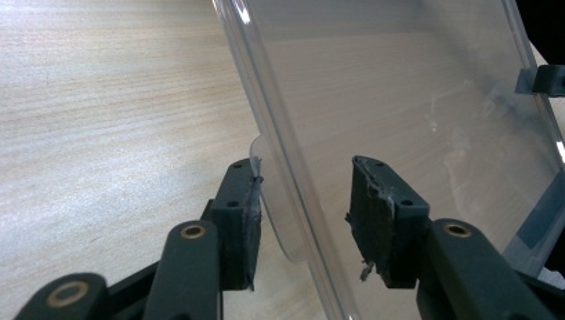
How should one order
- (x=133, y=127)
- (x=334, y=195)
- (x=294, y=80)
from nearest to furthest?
(x=133, y=127)
(x=334, y=195)
(x=294, y=80)

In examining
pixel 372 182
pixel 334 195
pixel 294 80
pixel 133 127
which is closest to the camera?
pixel 372 182

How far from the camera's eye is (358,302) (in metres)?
0.117

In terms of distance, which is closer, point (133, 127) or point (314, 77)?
point (133, 127)

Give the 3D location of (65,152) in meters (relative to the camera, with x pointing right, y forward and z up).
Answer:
(-0.073, 0.099, 0.003)

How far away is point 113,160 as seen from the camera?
106mm

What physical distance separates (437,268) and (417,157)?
14.7cm

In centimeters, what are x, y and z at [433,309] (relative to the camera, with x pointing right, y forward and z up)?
(3.3, 6.4, -3.2)

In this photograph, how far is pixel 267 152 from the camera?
0.120 meters

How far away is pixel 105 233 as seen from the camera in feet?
0.312

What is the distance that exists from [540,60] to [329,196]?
0.511 m

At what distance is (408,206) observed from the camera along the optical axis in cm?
7.0

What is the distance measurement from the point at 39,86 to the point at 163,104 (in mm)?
41

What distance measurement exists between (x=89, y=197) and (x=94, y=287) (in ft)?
0.173

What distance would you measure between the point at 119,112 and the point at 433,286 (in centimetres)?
11.6

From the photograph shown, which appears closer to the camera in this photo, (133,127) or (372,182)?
(372,182)

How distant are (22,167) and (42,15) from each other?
64mm

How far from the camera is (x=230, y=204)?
7.3cm

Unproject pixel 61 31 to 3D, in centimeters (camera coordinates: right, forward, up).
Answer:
(-8.6, 11.6, 5.1)

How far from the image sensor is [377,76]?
21.4 cm

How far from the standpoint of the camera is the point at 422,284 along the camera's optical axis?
0.070 meters

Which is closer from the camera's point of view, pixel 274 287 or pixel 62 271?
pixel 62 271

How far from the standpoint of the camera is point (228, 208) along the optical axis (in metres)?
0.070
